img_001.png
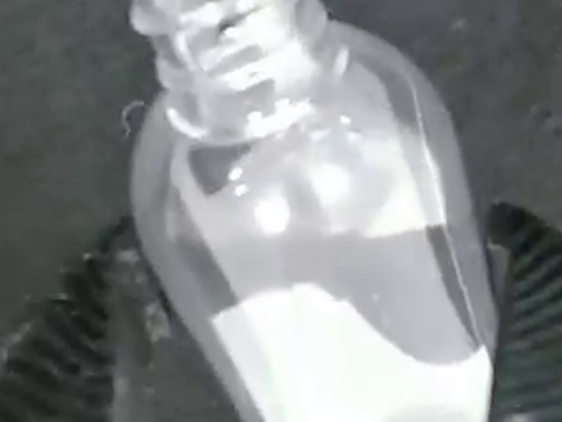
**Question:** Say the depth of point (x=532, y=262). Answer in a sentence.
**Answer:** Point (x=532, y=262) sits about 11.4 centimeters away.

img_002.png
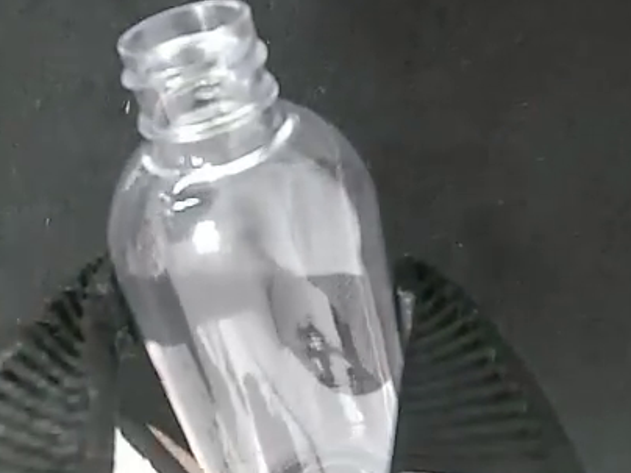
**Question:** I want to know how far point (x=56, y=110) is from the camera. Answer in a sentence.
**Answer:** It's roughly 17.5 centimeters from the lens.

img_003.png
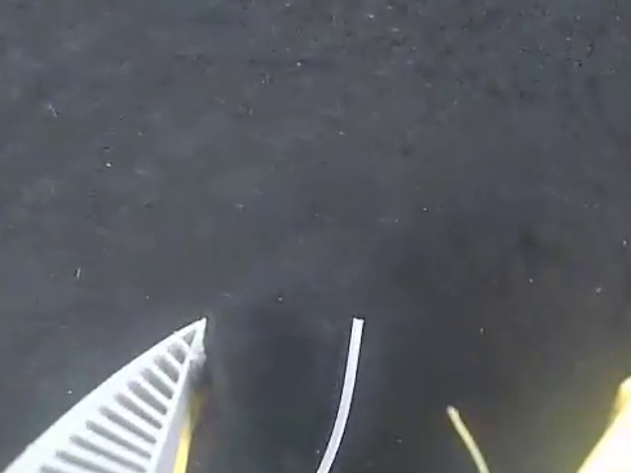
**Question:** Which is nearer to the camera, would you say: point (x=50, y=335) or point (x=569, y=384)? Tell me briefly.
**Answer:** Point (x=50, y=335), by the look of it.

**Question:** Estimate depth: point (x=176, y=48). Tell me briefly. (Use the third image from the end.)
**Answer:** Looks like 10.8 centimeters.

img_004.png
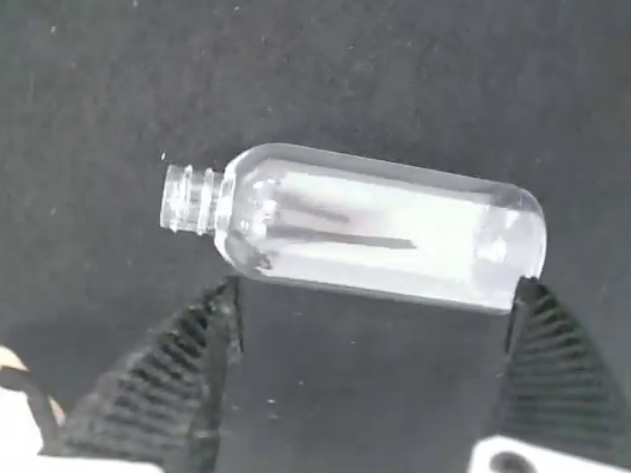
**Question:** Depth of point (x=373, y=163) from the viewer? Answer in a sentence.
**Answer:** The depth is 18.2 centimeters.

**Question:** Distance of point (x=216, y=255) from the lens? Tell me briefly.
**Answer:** Maybe 18.5 centimeters.

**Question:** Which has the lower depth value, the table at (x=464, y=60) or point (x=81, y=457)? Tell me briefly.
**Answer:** Closer: point (x=81, y=457)

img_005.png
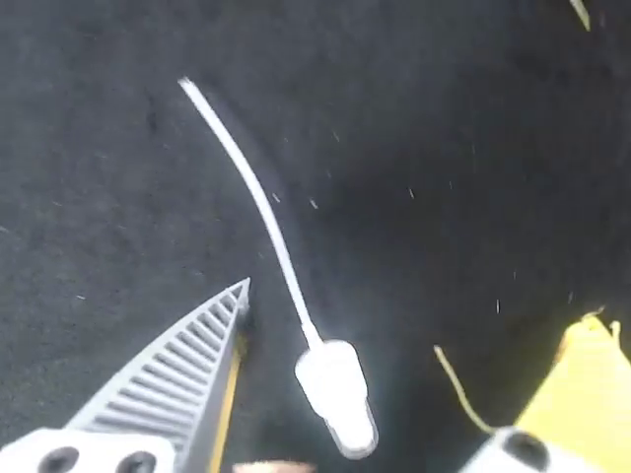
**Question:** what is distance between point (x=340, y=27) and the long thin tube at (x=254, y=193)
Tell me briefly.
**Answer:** Estimated: 6.1 centimeters.

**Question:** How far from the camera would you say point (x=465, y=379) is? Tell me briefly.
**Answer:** Estimated at 17.5 centimeters.

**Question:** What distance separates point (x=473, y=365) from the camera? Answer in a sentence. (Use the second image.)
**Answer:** Point (x=473, y=365) sits about 10.5 centimeters away.

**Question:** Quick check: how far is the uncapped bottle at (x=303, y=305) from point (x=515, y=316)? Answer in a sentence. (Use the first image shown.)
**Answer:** I get 3.0 centimeters.

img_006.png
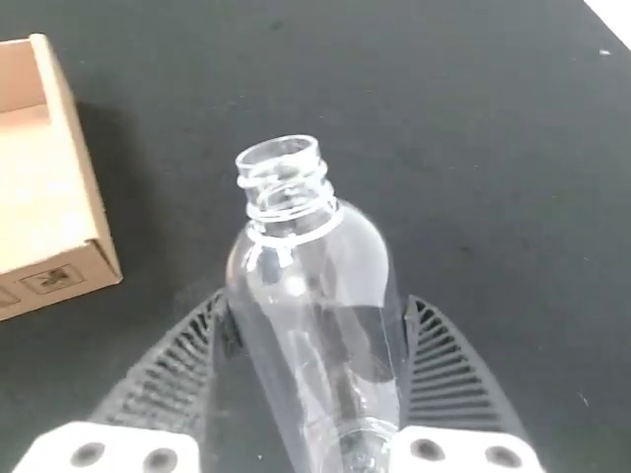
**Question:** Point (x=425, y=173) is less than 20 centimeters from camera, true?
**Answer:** No.

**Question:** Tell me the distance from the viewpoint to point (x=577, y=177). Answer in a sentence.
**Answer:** Point (x=577, y=177) sits about 29.8 centimeters away.

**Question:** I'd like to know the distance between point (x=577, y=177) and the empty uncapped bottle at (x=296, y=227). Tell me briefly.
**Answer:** Somewhere around 26.7 centimeters.

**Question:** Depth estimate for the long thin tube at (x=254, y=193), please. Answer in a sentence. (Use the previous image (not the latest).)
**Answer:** The camera is 15.6 centimeters from the long thin tube at (x=254, y=193).

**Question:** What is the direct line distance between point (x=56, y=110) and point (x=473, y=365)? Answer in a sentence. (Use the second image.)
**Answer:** My estimate is 12.4 centimeters.

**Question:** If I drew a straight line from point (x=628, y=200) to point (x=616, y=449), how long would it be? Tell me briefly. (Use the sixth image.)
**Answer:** Around 15.6 centimeters.

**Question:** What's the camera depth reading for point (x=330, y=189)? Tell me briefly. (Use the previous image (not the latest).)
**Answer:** 15.6 centimeters or so.

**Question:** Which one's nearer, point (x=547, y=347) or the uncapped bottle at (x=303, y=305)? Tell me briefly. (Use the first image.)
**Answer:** Should be point (x=547, y=347).

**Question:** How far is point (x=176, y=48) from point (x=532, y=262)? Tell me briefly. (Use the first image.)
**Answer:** Roughly 5.4 centimeters in a straight line.

